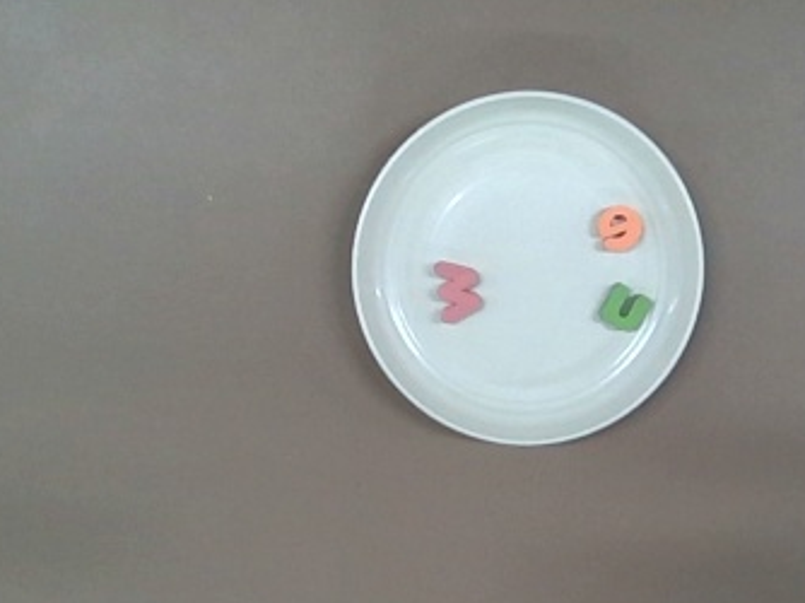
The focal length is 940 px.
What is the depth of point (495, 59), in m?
0.526
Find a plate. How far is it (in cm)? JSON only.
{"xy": [497, 194], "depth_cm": 53.6}
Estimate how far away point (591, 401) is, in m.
0.554
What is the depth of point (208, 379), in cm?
56.0
